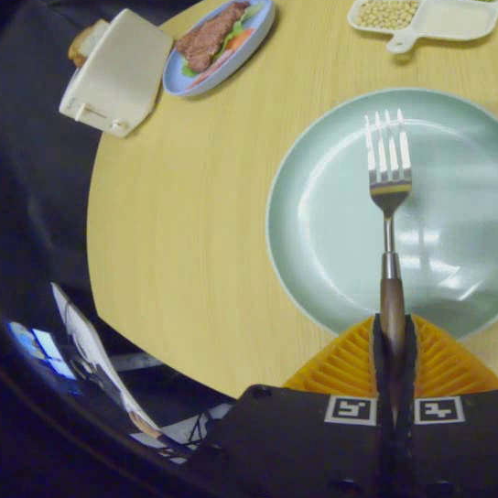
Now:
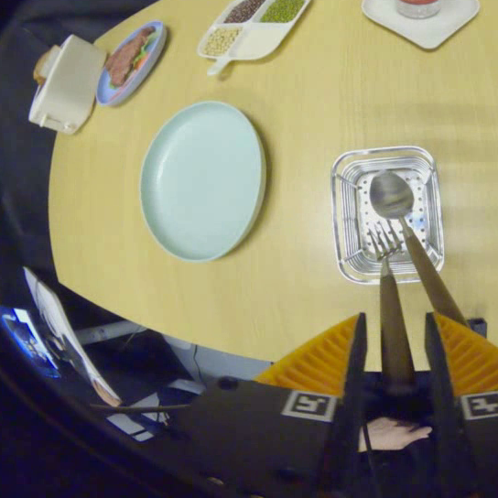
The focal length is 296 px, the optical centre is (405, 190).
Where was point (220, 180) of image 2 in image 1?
[444, 215]
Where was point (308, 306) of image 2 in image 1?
out of view
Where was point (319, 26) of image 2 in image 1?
out of view
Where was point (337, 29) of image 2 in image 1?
out of view
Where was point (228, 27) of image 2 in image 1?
out of view
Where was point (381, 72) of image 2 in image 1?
out of view
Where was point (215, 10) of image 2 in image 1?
out of view
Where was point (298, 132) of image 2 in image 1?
out of view
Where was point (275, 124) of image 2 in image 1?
out of view
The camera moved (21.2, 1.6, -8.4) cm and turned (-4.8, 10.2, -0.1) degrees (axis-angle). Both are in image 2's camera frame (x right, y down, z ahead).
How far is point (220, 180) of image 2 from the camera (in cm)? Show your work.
In image 1: (444, 215)
Lens distortion: too large to triangulate
Depth ≈ 30.3 cm
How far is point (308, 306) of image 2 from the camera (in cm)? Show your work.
In image 1: out of view, so can't triangulate
Depth ≈ 28.9 cm
